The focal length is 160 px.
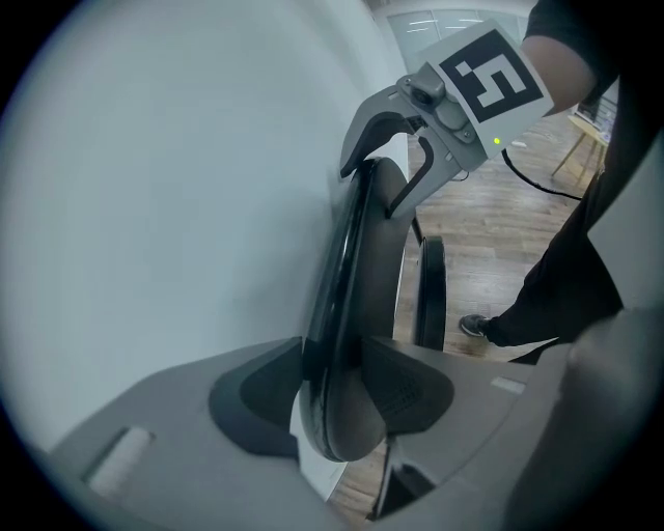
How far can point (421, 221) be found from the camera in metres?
1.063

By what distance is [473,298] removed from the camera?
69.7 cm

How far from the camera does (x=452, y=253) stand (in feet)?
2.830

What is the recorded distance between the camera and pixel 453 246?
34.60 inches

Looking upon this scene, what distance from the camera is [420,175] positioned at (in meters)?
0.131

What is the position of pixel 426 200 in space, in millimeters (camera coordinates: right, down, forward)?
(798, -506, 1125)

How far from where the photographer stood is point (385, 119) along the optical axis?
12.2 cm

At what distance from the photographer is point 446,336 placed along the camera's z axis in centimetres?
67.5

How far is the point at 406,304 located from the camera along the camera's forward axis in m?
0.834

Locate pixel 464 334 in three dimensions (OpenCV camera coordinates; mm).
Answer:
(718, 391, 642)

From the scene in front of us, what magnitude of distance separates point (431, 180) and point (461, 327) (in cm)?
92.4

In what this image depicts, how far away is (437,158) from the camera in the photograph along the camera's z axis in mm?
113

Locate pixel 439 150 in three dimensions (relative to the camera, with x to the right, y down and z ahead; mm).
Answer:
(100, -102, 108)
